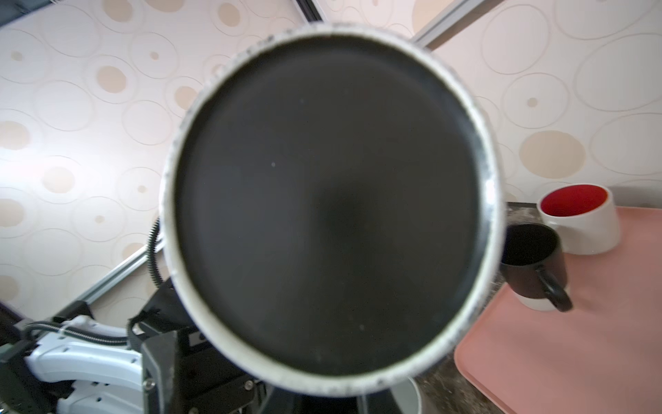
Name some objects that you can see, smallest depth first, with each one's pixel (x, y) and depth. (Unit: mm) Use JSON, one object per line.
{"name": "black mug", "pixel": [532, 264], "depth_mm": 309}
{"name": "white cup", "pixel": [584, 217], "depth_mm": 342}
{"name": "white cup red interior", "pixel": [578, 199], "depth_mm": 392}

